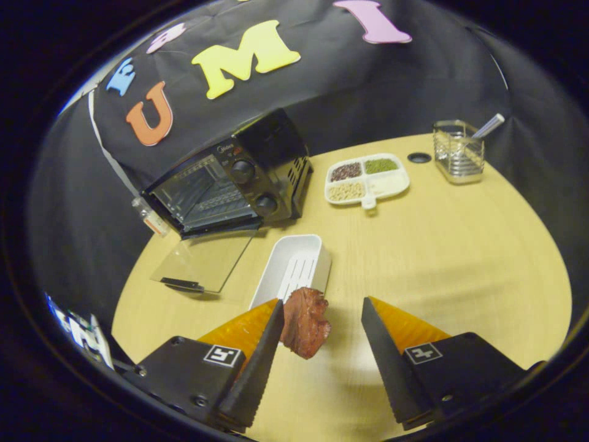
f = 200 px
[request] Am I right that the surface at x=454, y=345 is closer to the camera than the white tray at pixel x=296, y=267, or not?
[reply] Yes
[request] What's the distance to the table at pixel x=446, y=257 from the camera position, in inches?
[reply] 7.3 inches
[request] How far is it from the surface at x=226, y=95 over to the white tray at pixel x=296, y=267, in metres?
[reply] 0.677 metres
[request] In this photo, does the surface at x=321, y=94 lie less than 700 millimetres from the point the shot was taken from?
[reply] Yes
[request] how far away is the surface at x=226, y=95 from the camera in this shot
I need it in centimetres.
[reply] 51.9 centimetres
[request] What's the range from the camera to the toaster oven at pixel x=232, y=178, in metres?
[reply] 0.294 metres
